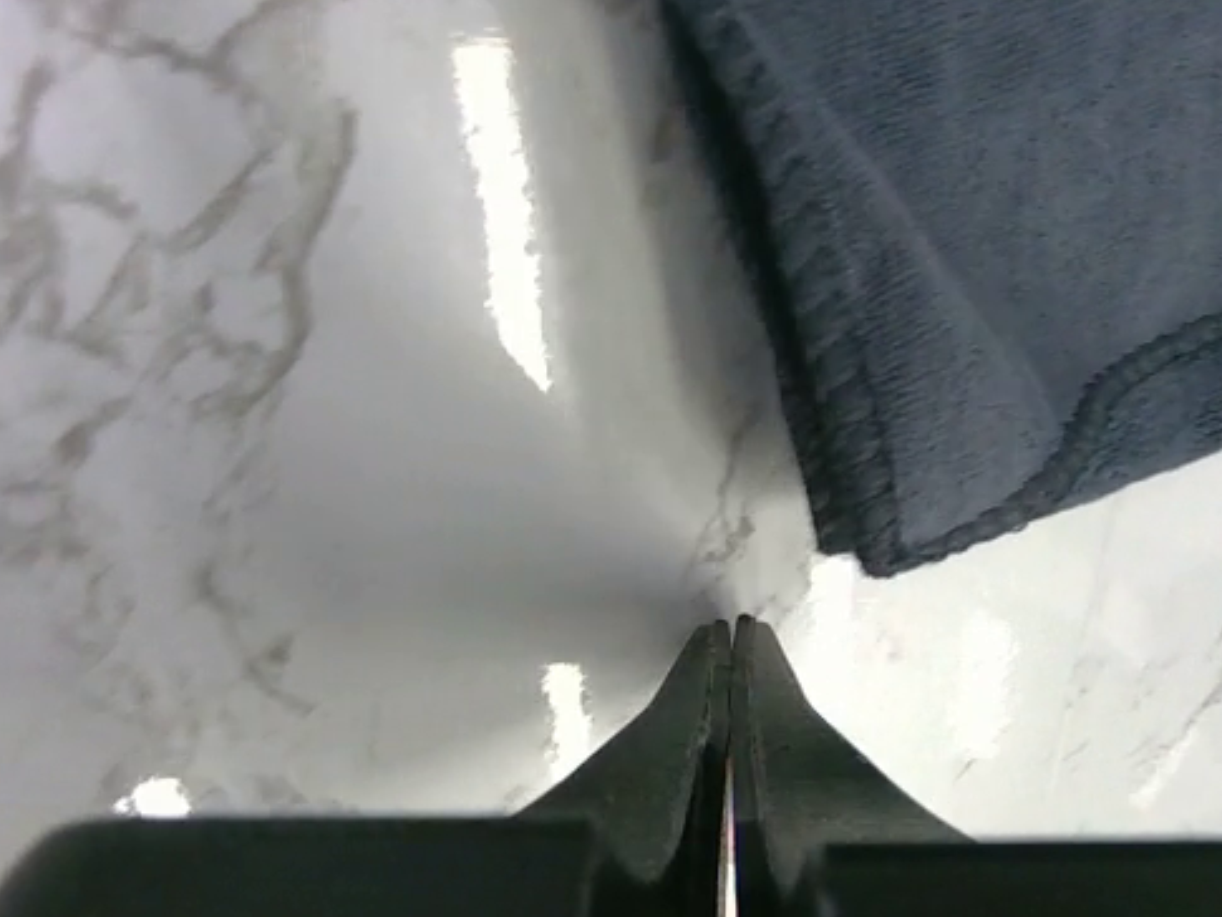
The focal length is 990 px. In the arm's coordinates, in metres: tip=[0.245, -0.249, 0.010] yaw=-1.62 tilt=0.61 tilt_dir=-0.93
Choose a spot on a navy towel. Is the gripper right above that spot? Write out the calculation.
Navy towel: pixel (1092, 192)
Going straight down, the gripper lands at: (718, 636)
Error right in the picture ~ 0.055 m
Error up in the picture ~ 0.063 m
Picture right, in the arm's axes = (cos(yaw), sin(yaw)) = (cos(-1.62), sin(-1.62)) = (-0.049, -0.999)
Picture up, in the arm's axes = (-sin(yaw), cos(yaw)) = (0.999, -0.049)
Move = error right * picture right + error up * picture up = 0.055 * (-0.049, -0.999) + 0.063 * (0.999, -0.049) = (0.060, -0.058) m
New position = tip + move = (0.245, -0.249) + (0.060, -0.058) = (0.305, -0.307) m
Distance to move = sqrt(0.060**2 + (-0.058)**2) = 0.083 m
Lined up (within 0.02 m)? 0.083 >= 0.02, so no
